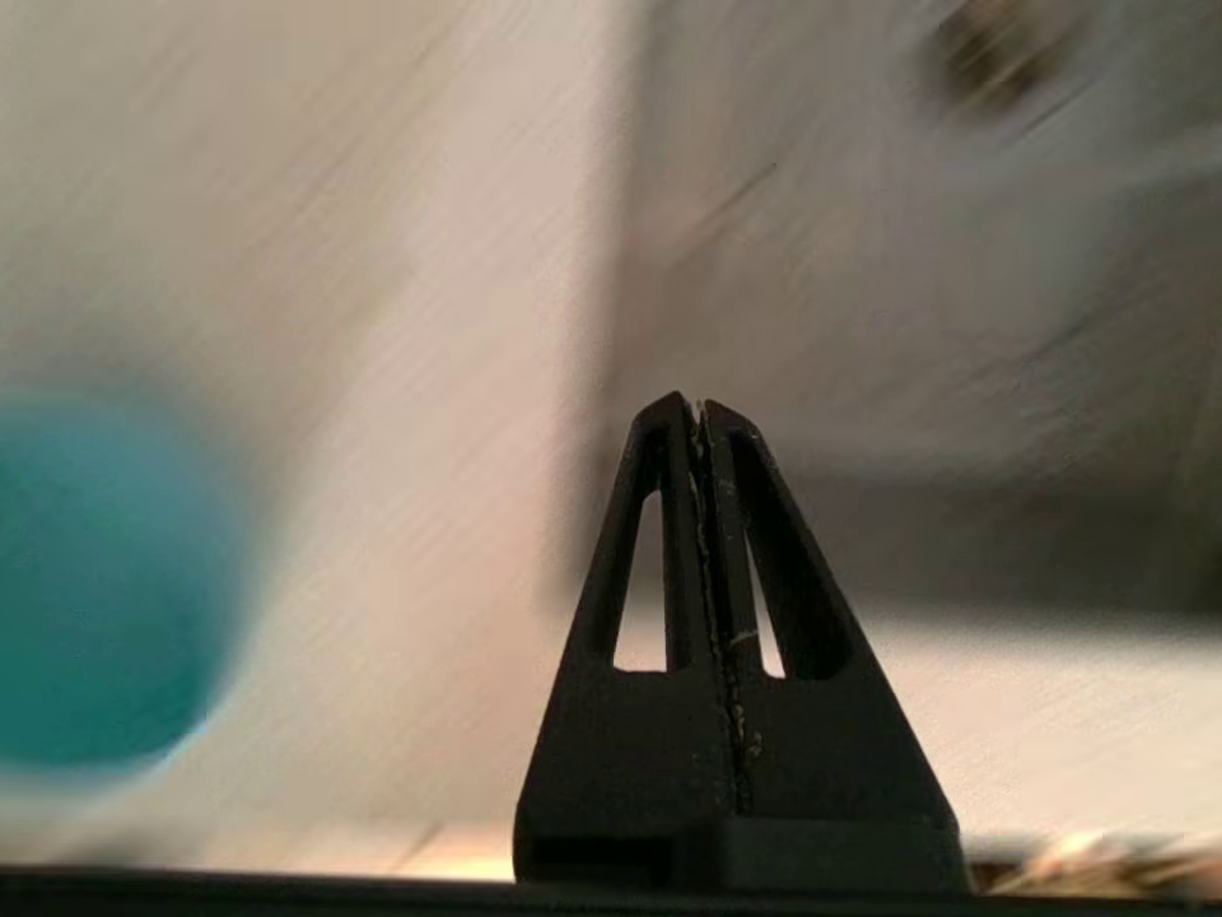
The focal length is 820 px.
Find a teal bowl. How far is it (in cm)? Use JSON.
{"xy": [17, 587], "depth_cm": 27.2}
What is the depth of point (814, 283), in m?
0.331
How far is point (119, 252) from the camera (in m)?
0.262
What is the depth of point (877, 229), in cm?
33.0
